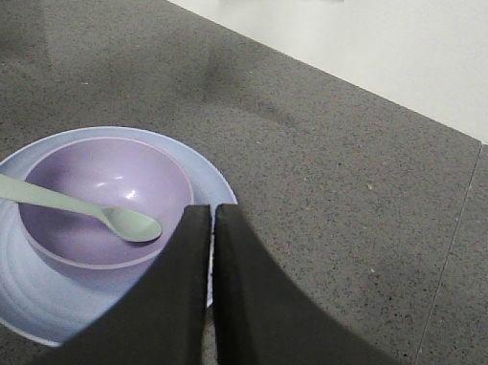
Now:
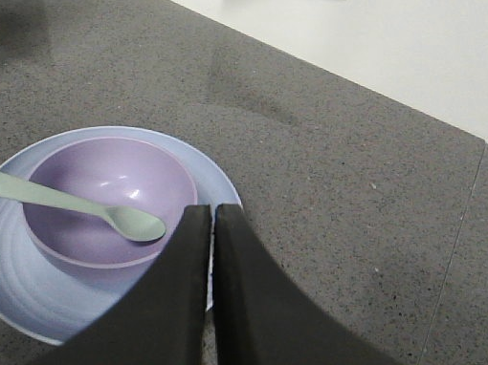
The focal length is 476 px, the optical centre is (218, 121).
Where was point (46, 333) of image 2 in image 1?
[42, 335]
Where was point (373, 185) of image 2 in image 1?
[369, 186]
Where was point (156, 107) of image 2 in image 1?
[153, 107]
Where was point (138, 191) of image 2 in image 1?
[134, 192]
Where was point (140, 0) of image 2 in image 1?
[137, 0]
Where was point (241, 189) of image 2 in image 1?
[238, 190]
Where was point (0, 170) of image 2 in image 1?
out of view
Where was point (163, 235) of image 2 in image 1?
[159, 236]
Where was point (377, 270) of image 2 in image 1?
[373, 271]
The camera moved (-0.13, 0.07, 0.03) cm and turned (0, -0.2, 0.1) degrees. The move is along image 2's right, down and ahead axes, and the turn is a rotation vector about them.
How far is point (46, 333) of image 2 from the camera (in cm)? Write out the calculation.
Match in image 1: (42, 335)
Lens distortion: small
With the camera's turn undone = (42, 335) rotated by (0, 0.2, -0.1) degrees = (44, 335)
Disparity in x = 44 - 46 = -2 px, too small to triangulate
Estimated depth ≈ 31.7 cm
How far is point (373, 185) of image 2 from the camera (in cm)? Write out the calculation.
Match in image 1: (369, 186)
Lens distortion: small
With the camera's turn undone = (369, 186) rotated by (0, 0.2, -0.1) degrees = (371, 186)
Disparity in x = 371 - 373 = -2 px, too small to triangulate
Estimated depth ≈ 51.1 cm
